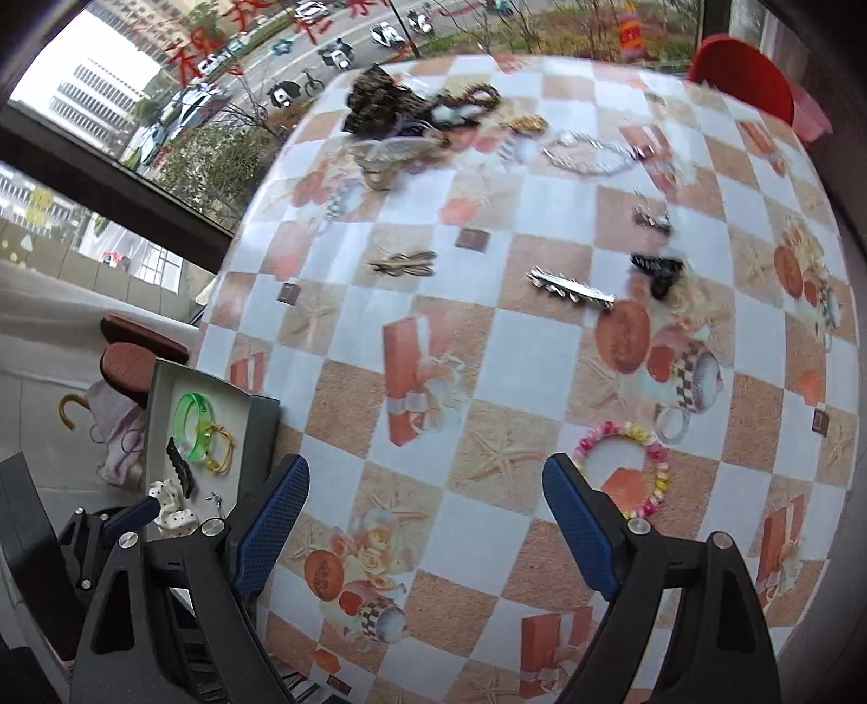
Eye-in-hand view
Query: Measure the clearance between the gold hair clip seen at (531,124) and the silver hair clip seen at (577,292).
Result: 160mm
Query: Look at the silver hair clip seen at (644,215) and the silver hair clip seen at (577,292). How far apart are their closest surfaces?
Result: 77mm
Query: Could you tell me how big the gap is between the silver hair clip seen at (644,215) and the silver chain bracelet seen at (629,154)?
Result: 30mm
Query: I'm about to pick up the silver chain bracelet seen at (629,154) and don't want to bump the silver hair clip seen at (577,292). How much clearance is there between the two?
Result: 110mm
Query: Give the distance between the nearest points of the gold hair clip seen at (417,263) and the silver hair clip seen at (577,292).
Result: 76mm
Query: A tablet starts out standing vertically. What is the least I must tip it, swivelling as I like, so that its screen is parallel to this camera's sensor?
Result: 68°
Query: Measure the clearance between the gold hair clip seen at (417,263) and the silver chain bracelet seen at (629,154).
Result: 140mm
